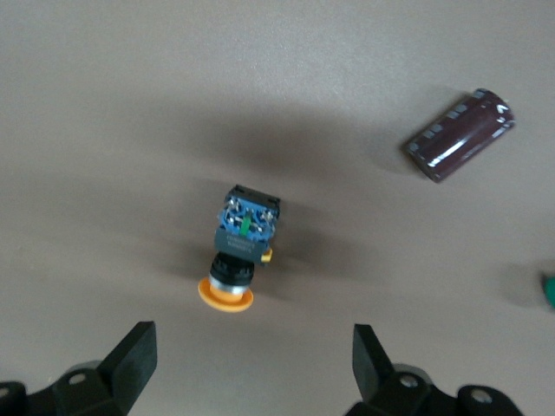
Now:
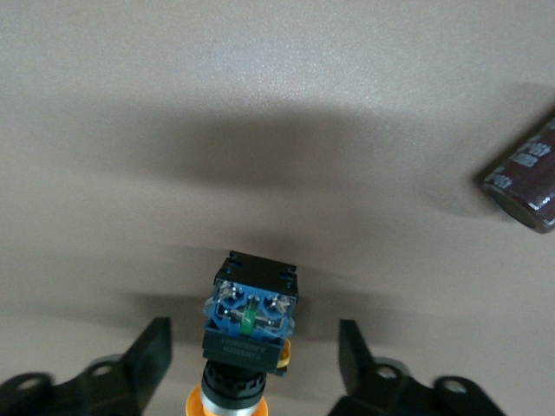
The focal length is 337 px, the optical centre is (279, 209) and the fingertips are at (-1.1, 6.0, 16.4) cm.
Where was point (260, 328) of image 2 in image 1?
[252, 231]
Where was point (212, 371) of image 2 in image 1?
[218, 261]
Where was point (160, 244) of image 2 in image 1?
[188, 177]
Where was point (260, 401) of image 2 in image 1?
[249, 287]
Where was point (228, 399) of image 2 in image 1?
[228, 278]
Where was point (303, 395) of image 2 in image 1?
[279, 295]
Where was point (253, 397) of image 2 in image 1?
[244, 280]
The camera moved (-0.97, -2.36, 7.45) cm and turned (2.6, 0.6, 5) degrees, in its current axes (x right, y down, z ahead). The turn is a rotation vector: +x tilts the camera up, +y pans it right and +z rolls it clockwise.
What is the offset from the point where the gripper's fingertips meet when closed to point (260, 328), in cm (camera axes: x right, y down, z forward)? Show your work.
Match in image 1: (252, 231)
Lens distortion: small
Without the rotation = (252, 231) rotated by (-2.6, -0.6, -5) degrees = (251, 249)
Disparity in y = 249 − 328 = -79 px
Pixels from centre = 249 − 209 = 40 px
Depth = (focal length × move down − pixels from centre × move ahead) / disparity = (337 × (-2.36) − 40 × 7.45) / (-79) = (-795.32 − 298) / (-79) = -1093.32 / (-79) = 13.8 cm
Right of the camera = (x − centre x) × depth / focal length = (260 − 279) × 13.8 / 337 = -0.8 cm
Down from the camera = (y − centre y) × depth / focal length = (328 − 209) × 13.8 / 337 = 4.9 cm
Offset = (right, down, depth) − fingertips = (-0.8, 4.9, 13.8) − (-1.1, 6.0, 16.4) = (0.3, -1.1, -2.6) cm
Between the fingers? maybe
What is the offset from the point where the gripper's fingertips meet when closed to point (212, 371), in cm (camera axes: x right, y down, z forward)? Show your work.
Match in image 1: (218, 261)
Lens distortion: small
Without the rotation = (218, 261) rotated by (-2.6, -0.6, -5) degrees = (219, 282)
Disparity in y = 282 − 371 = -89 px
Pixels from centre = 282 − 209 = 73 px
Depth = (focal length × move down − pixels from centre × move ahead) / disparity = (337 × (-2.36) − 73 × 7.45) / (-89) = (-795.32 − 543.85) / (-89) = -1339.17 / (-89) = 15.0 cm
Right of the camera = (x − centre x) × depth / focal length = (212 − 279) × 15.0 / 337 = -3.0 cm
Down from the camera = (y − centre y) × depth / focal length = (371 − 209) × 15.0 / 337 = 7.2 cm
Offset = (right, down, depth) − fingertips = (-3.0, 7.2, 15.0) − (-1.1, 6.0, 16.4) = (-1.9, 1.2, -1.4) cm
Between the fingers? maybe
